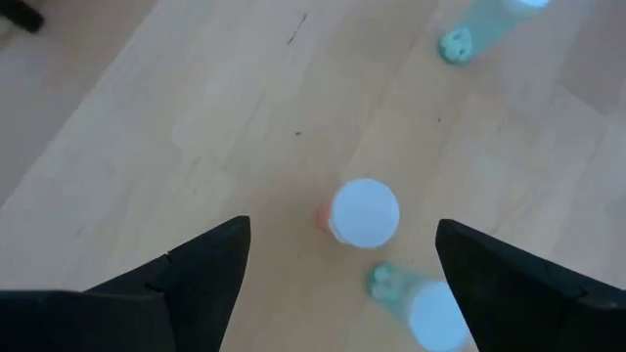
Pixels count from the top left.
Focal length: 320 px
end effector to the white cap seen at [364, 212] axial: 13 mm
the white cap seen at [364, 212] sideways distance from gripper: right by 8 mm
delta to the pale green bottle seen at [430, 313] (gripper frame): right by 34 mm, down by 34 mm, back by 1 mm
